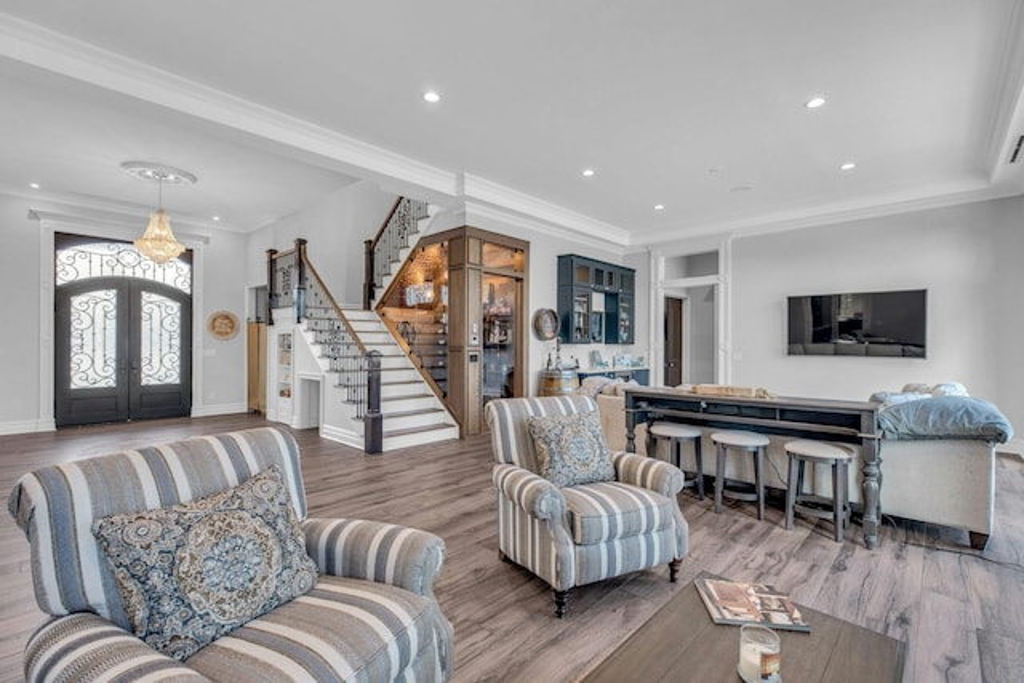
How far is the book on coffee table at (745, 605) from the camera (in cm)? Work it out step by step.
Opposite edges: (694, 582), (809, 631)
Actual size ≈ 41.5 cm
Size in pixels = √((809 - 694)² + (631 - 582)²) = 125 px
Focal length ≈ 480 px
Depth = focal length · actual size / size in pixels = 480 · 41.5 / 125 = 159.4 cm
